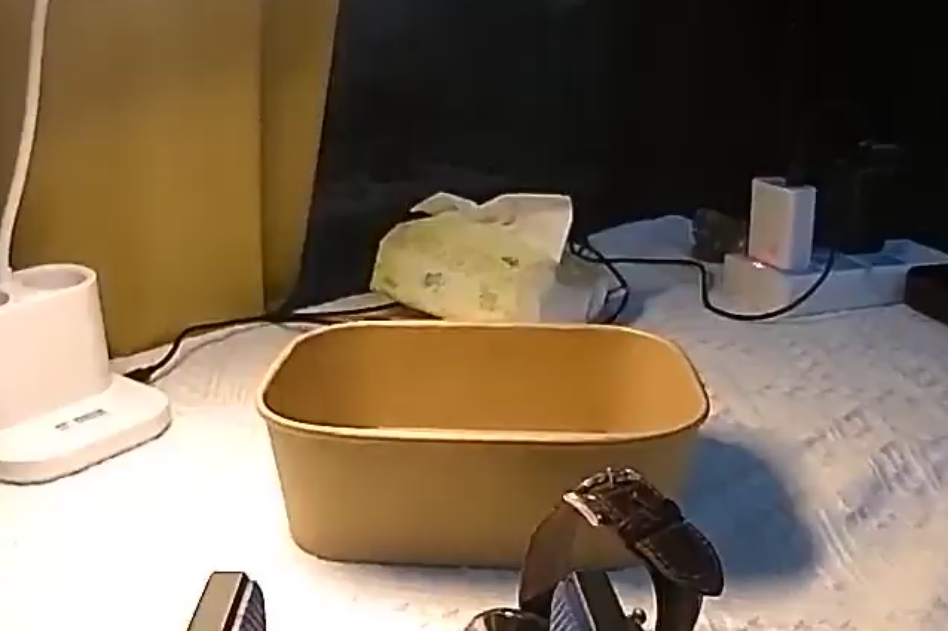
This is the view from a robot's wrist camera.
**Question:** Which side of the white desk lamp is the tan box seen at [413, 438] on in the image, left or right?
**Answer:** Right.

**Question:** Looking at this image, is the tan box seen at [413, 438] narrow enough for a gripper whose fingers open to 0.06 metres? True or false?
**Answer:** False.

